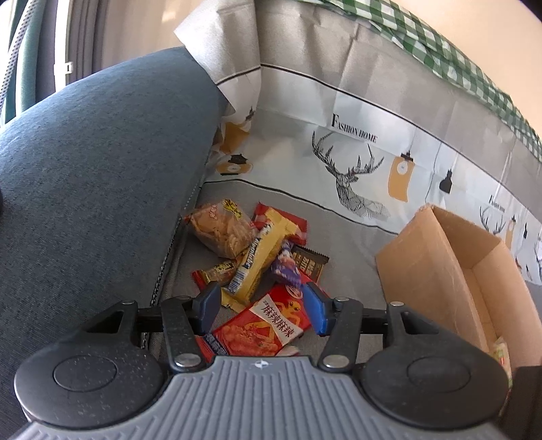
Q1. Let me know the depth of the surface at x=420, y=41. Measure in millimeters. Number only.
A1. 361

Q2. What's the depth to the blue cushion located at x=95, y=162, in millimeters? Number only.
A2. 125

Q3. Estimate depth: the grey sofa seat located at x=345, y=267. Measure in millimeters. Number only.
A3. 346

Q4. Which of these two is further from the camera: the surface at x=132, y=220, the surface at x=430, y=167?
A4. surface at x=430, y=167

